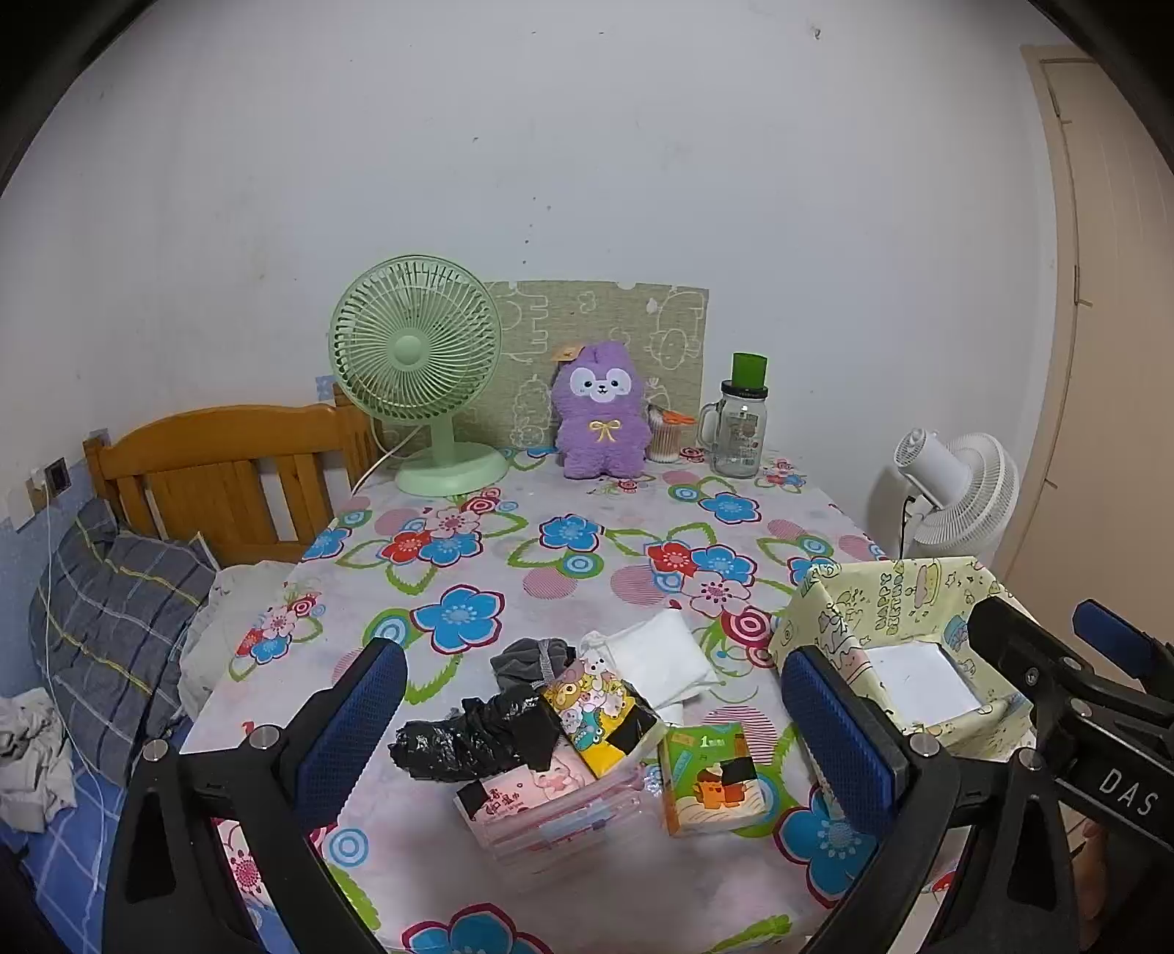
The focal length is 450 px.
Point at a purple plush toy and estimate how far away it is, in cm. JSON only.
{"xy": [596, 392], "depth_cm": 64.0}
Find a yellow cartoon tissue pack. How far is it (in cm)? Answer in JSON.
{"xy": [609, 723], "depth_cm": 25.2}
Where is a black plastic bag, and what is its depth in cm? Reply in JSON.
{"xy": [511, 730], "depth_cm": 24.1}
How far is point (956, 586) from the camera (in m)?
0.302
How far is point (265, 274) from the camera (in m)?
0.563
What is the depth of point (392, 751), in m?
0.229
